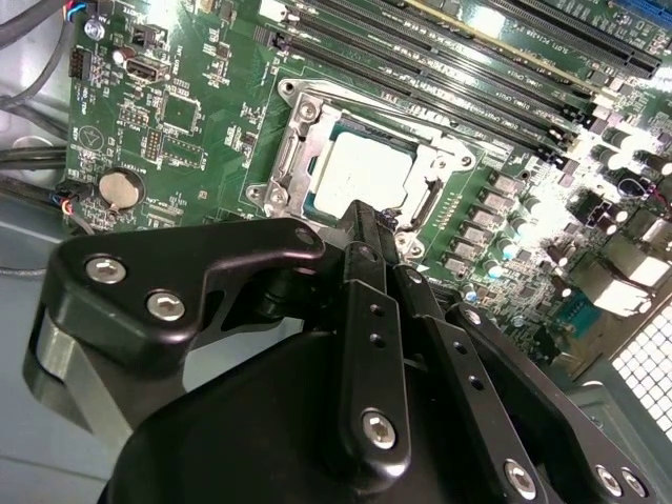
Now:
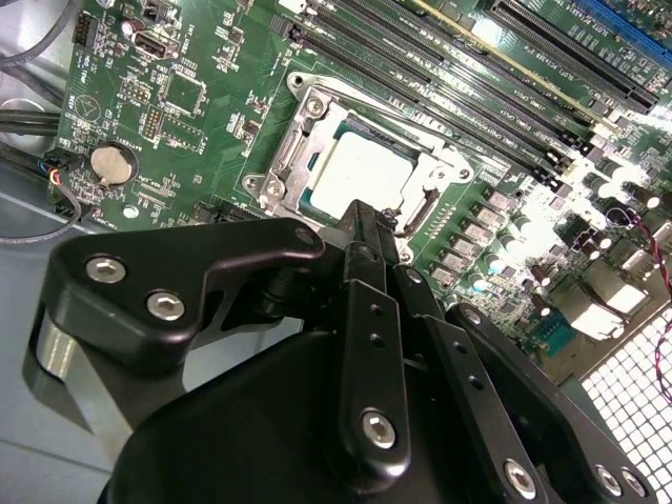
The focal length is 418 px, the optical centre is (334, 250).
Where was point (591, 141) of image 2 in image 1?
[594, 113]
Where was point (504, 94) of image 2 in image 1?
[497, 75]
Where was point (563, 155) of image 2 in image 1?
[566, 130]
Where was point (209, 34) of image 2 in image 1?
[197, 52]
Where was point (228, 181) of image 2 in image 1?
[232, 193]
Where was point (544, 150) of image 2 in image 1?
[545, 128]
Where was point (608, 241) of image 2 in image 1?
[624, 214]
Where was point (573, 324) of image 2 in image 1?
[596, 303]
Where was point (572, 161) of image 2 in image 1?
[576, 136]
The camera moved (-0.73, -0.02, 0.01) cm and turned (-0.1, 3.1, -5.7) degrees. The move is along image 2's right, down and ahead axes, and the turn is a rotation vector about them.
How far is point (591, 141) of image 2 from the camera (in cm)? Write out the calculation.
Same point in image 1: (594, 113)
Lens distortion: small
With the camera's turn undone = (594, 113) rotated by (0.1, -3.1, 5.7) degrees = (576, 141)
Shift in x = 576 - 591 = -15 px
Pixels from centre = 576 - 334 = 242 px
Depth = (focal length × move right - pixels from centre × move ahead) / shift = (418 × (-0.73) - 242 × 0.01) / (-15) = (-305.14 - 2.42) / (-15) = -307.56 / (-15) = 20.5 cm
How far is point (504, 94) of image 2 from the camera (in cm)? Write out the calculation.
Same point in image 1: (497, 75)
Lens distortion: small
With the camera's turn undone = (497, 75) rotated by (0.1, -3.1, 5.7) degrees = (488, 93)
Shift in x = 488 - 504 = -16 px
Pixels from centre = 488 - 334 = 154 px
Depth = (focal length × move right - pixels from centre × move ahead) / shift = (418 × (-0.73) - 154 × 0.01) / (-16) = (-305.14 - 1.54) / (-16) = -306.68 / (-16) = 19.2 cm
